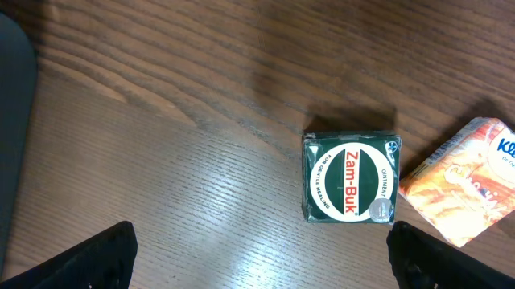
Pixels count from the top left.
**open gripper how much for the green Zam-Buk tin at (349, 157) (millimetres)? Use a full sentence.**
The real width of the green Zam-Buk tin at (349, 157) is roughly 62 millimeters.

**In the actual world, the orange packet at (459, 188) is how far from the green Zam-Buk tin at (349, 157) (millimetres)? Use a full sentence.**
distance from the orange packet at (459, 188) to the green Zam-Buk tin at (349, 157) is roughly 72 millimeters

